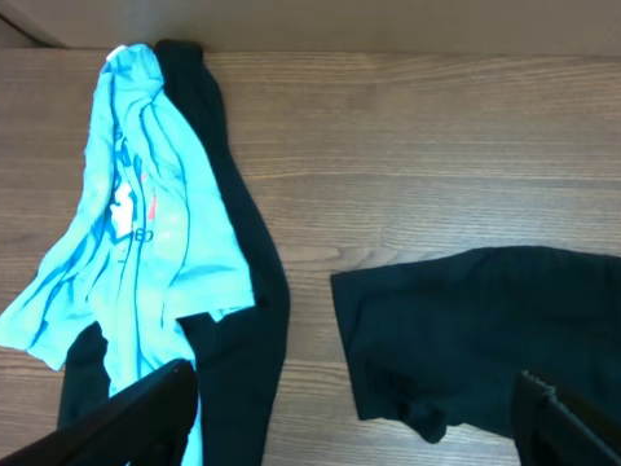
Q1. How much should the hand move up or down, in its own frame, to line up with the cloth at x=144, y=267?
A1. Down: 14.8 cm

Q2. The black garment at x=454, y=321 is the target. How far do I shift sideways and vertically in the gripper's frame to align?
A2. Right: 10.0 cm, down: 19.9 cm

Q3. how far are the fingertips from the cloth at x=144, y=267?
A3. Approximately 40.0 cm

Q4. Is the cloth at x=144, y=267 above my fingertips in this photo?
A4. Yes

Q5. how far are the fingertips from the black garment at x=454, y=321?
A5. Approximately 35.7 cm

